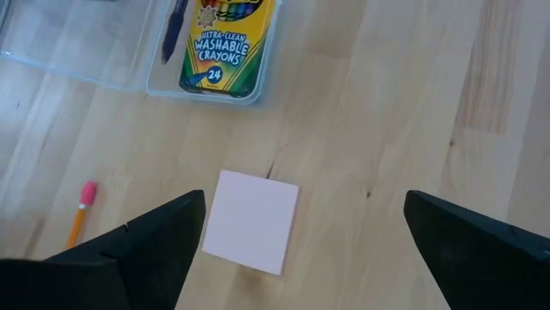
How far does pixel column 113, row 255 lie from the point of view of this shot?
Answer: It's about 6.1 centimeters away.
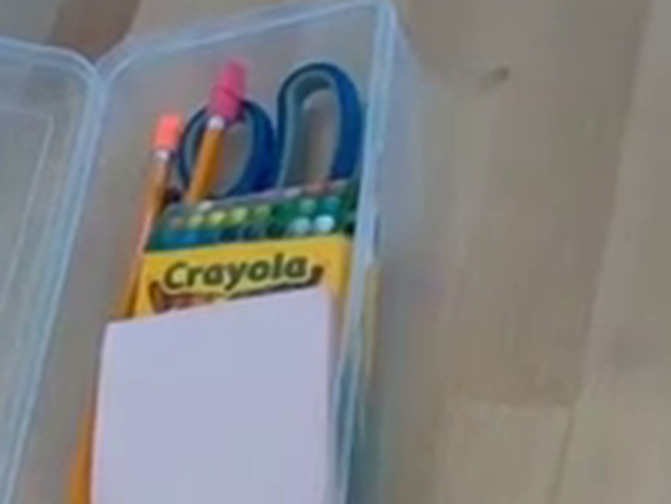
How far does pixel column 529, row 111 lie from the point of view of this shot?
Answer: It's about 38.9 centimeters away.
